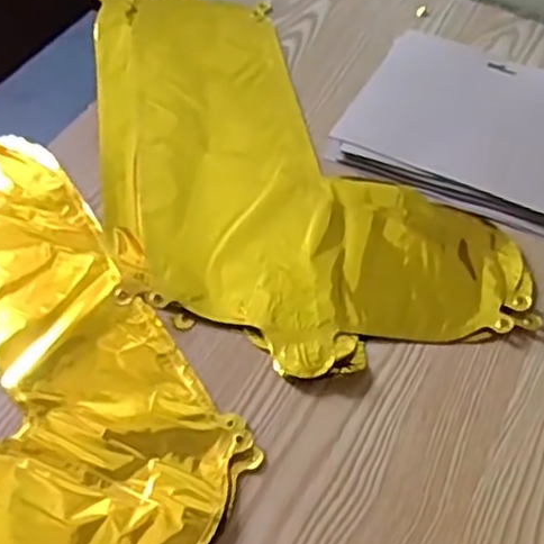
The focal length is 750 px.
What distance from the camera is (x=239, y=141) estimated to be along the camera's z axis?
0.634 metres

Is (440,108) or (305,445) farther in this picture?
(440,108)

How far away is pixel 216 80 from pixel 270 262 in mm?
216

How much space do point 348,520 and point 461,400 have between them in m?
0.111

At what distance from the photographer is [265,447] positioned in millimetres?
450

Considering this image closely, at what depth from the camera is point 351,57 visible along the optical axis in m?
0.712

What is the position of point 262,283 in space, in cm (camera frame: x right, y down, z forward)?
(-0.6, 0.9, 53.1)

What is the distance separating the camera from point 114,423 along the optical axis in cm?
45.7

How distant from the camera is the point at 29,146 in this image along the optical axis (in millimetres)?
621

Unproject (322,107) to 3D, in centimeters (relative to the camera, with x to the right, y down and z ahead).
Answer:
(4.4, -14.2, 66.8)

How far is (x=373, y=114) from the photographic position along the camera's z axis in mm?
645

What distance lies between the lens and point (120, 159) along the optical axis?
604 millimetres

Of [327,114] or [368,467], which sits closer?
[368,467]

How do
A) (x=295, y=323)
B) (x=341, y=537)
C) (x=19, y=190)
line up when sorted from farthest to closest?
(x=19, y=190), (x=295, y=323), (x=341, y=537)

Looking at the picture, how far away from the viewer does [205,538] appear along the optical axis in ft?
1.335

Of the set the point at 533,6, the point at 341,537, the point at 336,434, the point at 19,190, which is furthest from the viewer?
the point at 533,6

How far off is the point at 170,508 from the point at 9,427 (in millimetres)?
114

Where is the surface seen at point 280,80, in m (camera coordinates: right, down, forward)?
(0.009, -0.169, 0.689)

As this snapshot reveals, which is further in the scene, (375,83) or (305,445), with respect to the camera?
(375,83)

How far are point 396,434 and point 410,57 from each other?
1.244 feet

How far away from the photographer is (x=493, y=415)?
1.522 feet

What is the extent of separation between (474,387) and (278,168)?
0.243 metres

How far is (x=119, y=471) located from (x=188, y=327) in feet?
0.367
